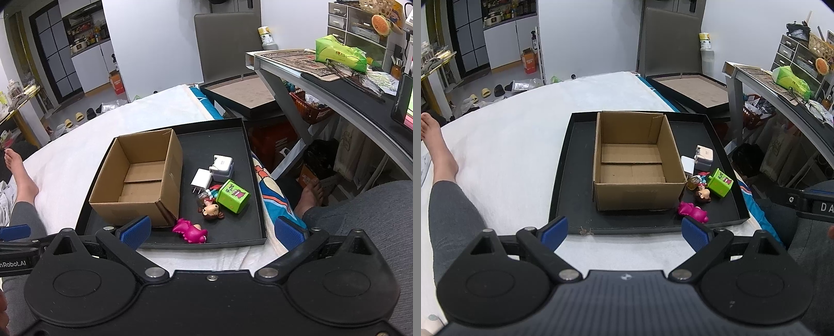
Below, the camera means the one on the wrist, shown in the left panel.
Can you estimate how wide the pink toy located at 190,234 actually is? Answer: 3.3 centimetres
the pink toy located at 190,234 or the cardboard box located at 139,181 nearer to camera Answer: the pink toy
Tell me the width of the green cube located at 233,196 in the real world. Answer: 5.7 centimetres
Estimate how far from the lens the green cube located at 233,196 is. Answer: 34.6 centimetres
